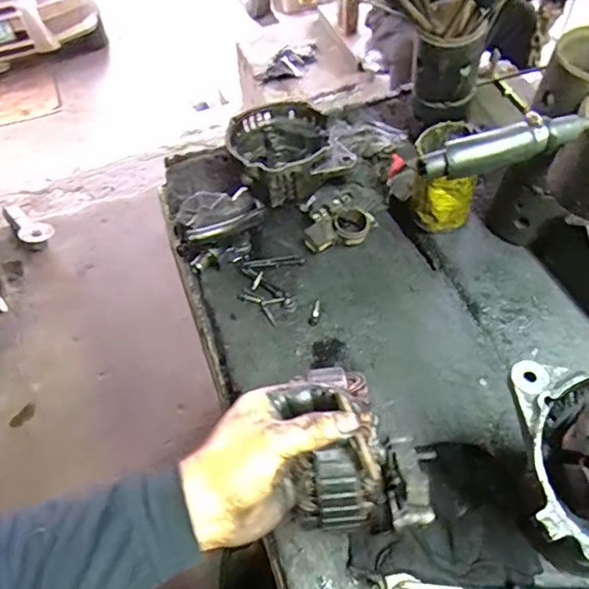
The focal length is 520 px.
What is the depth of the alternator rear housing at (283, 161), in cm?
69.8
